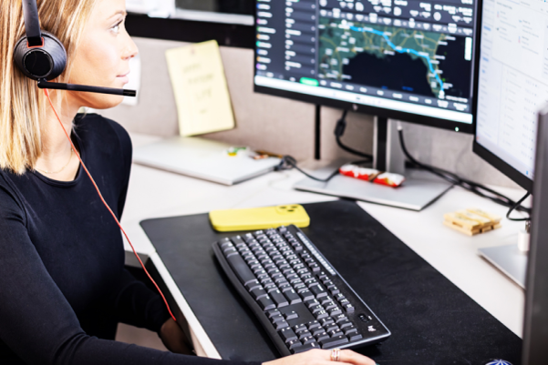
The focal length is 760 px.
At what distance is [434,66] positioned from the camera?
4.36ft

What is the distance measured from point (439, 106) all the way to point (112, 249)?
62 centimetres

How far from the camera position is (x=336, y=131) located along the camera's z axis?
1600mm

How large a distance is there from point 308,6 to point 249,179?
36 centimetres

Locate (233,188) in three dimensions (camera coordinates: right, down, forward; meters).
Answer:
(-0.08, 0.01, 1.47)

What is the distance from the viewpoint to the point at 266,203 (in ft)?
4.56

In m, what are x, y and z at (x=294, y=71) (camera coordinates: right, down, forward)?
(0.04, -0.22, 1.49)

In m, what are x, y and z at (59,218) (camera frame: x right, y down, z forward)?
(-0.30, 0.05, 1.05)

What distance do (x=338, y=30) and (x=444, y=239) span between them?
44cm

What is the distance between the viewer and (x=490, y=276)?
1118 millimetres

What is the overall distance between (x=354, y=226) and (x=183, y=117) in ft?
1.88

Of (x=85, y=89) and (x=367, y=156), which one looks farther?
(x=367, y=156)

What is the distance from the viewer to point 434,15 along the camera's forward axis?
1.29 meters

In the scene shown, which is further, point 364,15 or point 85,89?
point 364,15

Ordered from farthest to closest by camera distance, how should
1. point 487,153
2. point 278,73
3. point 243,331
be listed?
1. point 278,73
2. point 487,153
3. point 243,331

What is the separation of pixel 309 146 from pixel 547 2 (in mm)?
687

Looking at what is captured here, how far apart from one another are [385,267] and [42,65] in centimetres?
57

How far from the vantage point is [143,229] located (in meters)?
1.27

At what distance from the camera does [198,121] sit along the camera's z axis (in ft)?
5.53

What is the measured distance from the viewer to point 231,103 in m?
1.68

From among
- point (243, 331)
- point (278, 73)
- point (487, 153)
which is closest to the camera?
point (243, 331)

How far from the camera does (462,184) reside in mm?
1465
